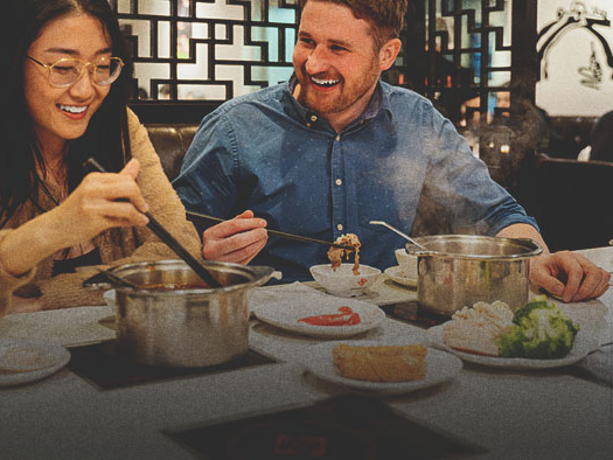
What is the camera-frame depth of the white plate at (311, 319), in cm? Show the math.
Edges: (252, 311), (385, 317)
Real span parallel to the image plane ≈ 24.5 cm
Apparent span = sqrt((385 - 252)^2 + (317 - 311)^2) = 133 px
Focal length ≈ 770 px
Distance from the camera = focal length * real span / apparent span = 770 * 24.5 / 133 = 141.8 cm
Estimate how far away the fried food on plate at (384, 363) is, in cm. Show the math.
Edges: (333, 363), (426, 363)
Real span parallel to the image plane ≈ 12.9 cm
Apparent span = 426 - 333 = 93 px
Distance from the camera = focal length * real span / apparent span = 770 * 12.9 / 93 = 106.8 cm
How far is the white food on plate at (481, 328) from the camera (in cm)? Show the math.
Edges: (442, 326), (511, 325)
Real span parallel to the image plane ≈ 11.2 cm
Apparent span = sqrt((511 - 442)^2 + (326 - 325)^2) = 69 px
Distance from the camera = focal length * real span / apparent span = 770 * 11.2 / 69 = 125.0 cm
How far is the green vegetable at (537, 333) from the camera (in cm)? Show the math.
Edges: (500, 333), (577, 333)
Real span parallel to the image plane ≈ 12.0 cm
Apparent span = 577 - 500 = 77 px
Distance from the camera = focal length * real span / apparent span = 770 * 12.0 / 77 = 120.0 cm
